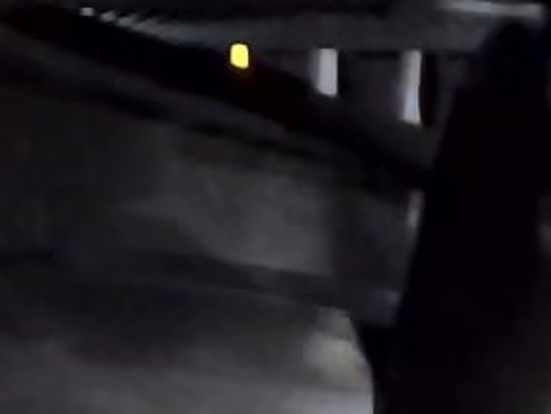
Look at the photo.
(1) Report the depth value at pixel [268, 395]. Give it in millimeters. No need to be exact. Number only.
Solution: 105
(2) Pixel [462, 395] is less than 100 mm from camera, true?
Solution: yes
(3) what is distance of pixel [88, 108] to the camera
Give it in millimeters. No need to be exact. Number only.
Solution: 90
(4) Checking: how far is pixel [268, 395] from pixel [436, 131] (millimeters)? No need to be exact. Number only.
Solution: 54
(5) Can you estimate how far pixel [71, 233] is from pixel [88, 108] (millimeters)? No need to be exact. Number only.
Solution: 21
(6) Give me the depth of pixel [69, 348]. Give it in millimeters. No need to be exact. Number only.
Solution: 104
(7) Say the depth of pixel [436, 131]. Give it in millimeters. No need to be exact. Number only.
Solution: 90
